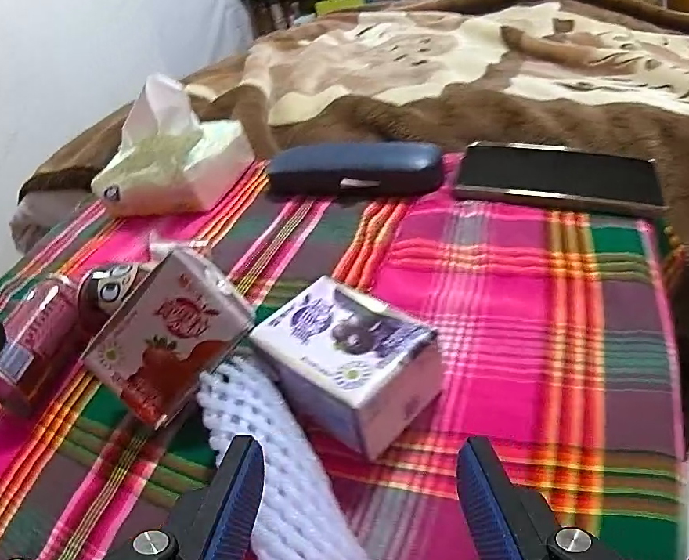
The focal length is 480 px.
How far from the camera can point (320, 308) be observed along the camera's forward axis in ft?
0.71

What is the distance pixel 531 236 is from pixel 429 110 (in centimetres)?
31.3

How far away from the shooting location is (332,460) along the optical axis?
0.20 metres

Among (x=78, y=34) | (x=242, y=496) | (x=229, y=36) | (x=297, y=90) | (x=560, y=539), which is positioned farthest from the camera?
(x=229, y=36)

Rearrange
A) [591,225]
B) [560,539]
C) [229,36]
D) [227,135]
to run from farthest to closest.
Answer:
1. [229,36]
2. [227,135]
3. [591,225]
4. [560,539]

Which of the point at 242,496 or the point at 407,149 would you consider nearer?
the point at 242,496

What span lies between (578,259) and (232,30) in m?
2.42

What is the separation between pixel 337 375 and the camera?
0.18 meters

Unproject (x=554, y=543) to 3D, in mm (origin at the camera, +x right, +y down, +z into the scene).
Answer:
(38, 46, 71)

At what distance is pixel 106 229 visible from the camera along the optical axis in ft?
1.50

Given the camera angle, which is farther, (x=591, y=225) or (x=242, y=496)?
(x=591, y=225)

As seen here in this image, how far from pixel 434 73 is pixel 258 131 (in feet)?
1.11

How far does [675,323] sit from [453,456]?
43.6 cm

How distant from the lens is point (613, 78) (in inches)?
28.27

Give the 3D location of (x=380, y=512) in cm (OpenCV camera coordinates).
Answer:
(1.4, 9.0, 17.2)

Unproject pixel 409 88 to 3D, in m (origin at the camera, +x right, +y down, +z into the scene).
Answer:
(0.097, -0.294, 0.697)

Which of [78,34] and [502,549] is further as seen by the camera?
[78,34]

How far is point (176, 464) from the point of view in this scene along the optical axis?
0.690 feet

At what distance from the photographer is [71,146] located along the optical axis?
31.05 inches

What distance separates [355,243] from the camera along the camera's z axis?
1.071ft

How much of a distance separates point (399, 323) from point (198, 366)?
0.09 metres

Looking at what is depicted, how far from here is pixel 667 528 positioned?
0.442 feet

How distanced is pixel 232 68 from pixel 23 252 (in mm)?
600
